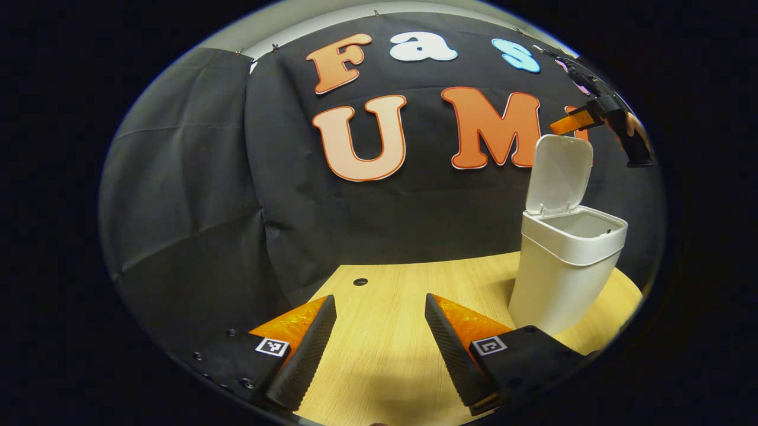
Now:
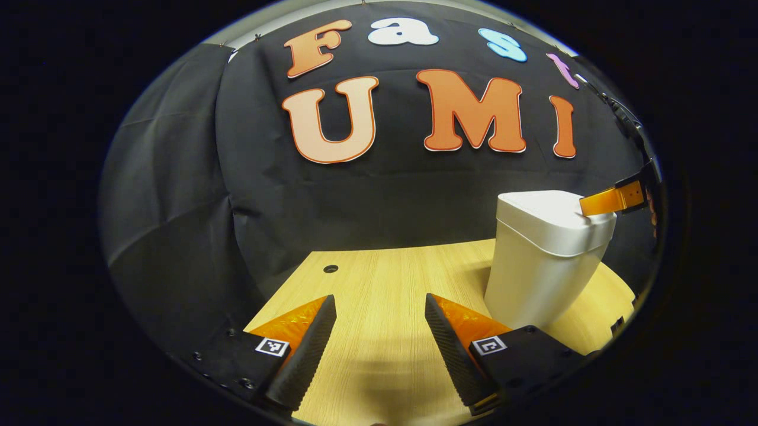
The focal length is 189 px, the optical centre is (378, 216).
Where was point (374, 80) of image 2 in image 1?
[402, 99]
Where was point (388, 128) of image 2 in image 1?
[417, 146]
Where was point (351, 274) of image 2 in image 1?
[380, 287]
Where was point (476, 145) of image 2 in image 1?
[500, 162]
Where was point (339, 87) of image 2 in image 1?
[368, 106]
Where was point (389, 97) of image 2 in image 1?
[417, 116]
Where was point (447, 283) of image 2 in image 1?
[473, 295]
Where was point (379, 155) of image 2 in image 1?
[409, 173]
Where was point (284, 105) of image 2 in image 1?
[314, 122]
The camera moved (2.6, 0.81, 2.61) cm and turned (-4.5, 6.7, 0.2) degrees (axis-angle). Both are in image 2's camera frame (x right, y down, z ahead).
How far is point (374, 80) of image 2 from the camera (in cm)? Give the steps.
Match in image 1: (402, 99)
Lens distortion: too large to triangulate
Depth by eye ~ 40.1 cm
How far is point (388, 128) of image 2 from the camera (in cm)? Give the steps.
Match in image 1: (417, 146)
Lens distortion: too large to triangulate
Depth by eye ~ 46.9 cm
